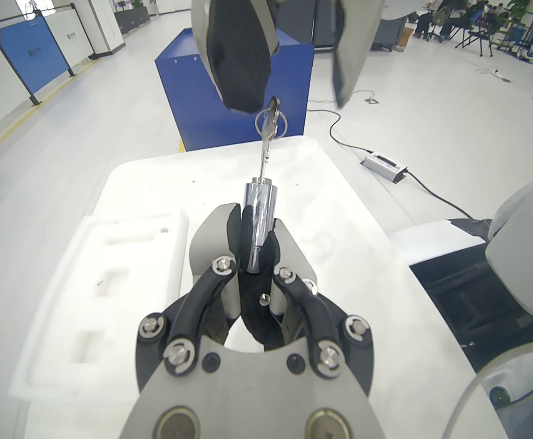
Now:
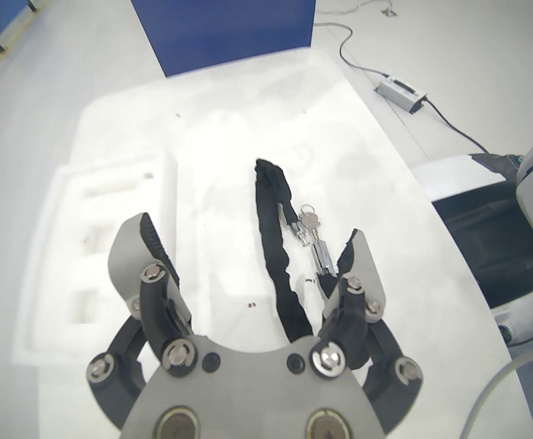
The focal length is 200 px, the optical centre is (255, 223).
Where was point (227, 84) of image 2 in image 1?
[236, 160]
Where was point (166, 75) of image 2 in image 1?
[186, 150]
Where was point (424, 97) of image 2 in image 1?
[405, 169]
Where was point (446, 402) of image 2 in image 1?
out of view
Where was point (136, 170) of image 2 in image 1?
[154, 225]
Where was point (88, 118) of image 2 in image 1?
[115, 177]
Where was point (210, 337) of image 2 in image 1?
hidden
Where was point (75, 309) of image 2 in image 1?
[79, 348]
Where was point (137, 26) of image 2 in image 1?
[162, 101]
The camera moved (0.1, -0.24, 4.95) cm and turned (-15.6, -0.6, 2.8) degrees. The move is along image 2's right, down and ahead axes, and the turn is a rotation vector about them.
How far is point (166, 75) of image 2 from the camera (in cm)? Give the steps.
In image 1: (186, 150)
Lens distortion: too large to triangulate
Depth: about 52.4 cm
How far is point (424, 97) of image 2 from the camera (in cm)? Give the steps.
In image 1: (405, 169)
Lens distortion: too large to triangulate
Depth: about 110.3 cm
